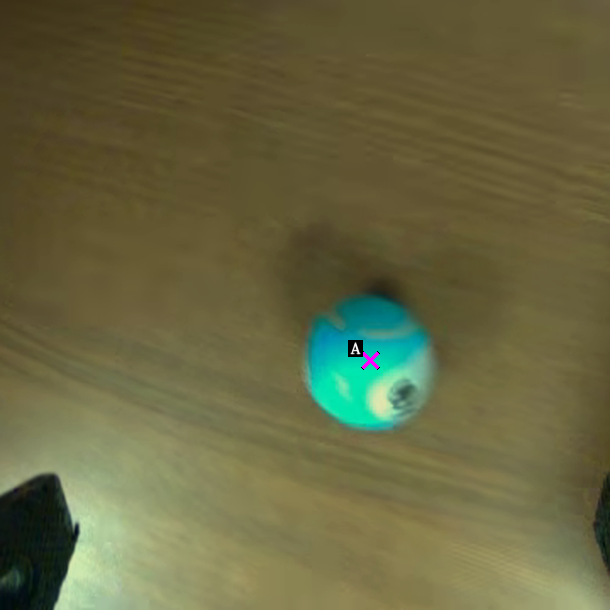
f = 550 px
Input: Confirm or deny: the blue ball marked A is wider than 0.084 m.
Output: No.
